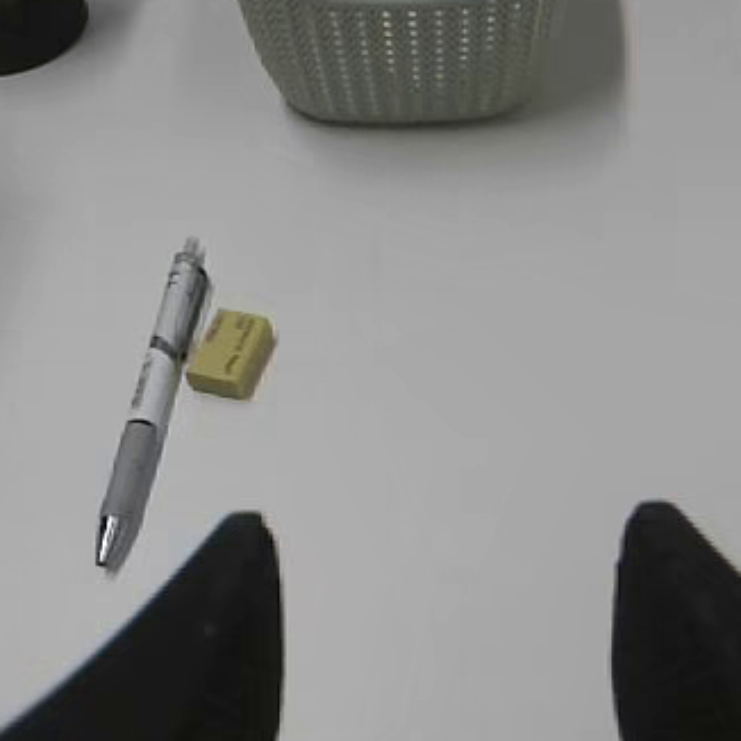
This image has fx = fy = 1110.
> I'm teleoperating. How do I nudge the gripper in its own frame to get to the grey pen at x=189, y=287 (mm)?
left by 96, down by 79 and forward by 307
